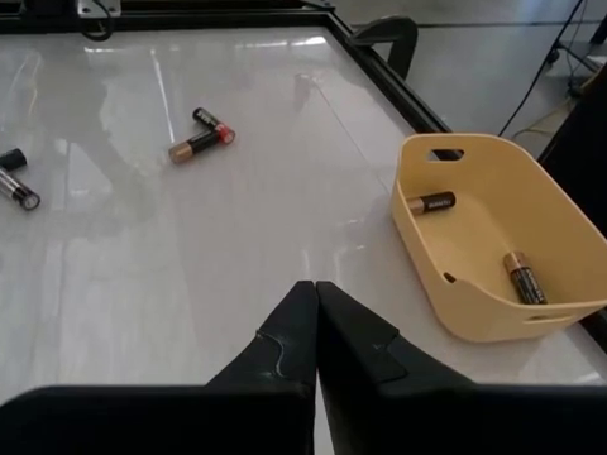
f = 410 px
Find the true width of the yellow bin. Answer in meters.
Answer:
0.11 metres
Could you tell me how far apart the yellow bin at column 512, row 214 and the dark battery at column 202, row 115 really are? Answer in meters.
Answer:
0.28 metres
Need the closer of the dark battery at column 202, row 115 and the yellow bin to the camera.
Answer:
the yellow bin
